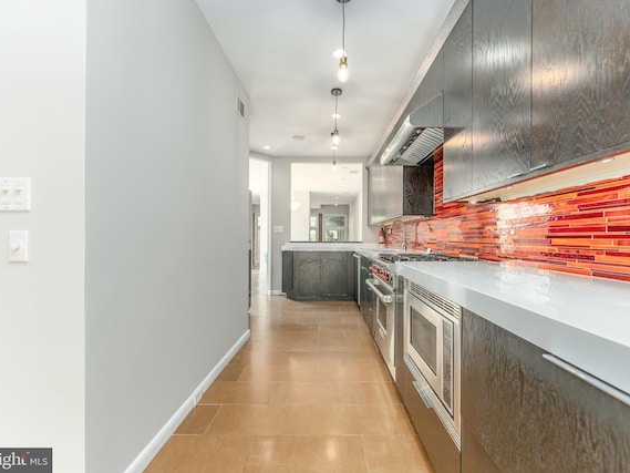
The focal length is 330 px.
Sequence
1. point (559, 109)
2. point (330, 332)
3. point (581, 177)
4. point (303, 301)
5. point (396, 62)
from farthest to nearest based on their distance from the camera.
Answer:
1. point (303, 301)
2. point (330, 332)
3. point (396, 62)
4. point (581, 177)
5. point (559, 109)

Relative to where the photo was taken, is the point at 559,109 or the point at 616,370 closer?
the point at 616,370

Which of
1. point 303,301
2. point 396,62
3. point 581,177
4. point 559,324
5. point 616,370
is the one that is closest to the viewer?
point 616,370

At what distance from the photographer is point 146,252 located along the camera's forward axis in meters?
1.65

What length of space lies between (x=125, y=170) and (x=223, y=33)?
5.39 feet

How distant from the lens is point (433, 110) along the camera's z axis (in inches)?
86.7

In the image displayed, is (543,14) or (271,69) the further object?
(271,69)

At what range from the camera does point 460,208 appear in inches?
109

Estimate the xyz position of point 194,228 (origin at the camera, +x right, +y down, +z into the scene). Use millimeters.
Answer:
(-797, -51, 2235)

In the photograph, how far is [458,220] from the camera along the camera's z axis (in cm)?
280

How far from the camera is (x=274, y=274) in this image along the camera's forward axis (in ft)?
20.7

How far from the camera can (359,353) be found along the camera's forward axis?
3.11m

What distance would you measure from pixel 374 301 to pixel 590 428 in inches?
106

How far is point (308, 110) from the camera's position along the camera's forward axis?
4.00 meters

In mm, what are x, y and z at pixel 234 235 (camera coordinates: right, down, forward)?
(-744, -9, 3105)

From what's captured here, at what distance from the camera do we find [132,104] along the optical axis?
5.04ft

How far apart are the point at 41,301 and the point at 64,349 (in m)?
0.19

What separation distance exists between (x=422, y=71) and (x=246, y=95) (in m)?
1.79

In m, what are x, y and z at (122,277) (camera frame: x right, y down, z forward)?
(-0.83, 0.18, 1.46)

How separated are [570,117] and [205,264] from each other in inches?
87.7

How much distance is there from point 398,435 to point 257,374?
4.07 feet

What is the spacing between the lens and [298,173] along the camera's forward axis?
8.07m

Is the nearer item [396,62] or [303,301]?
[396,62]
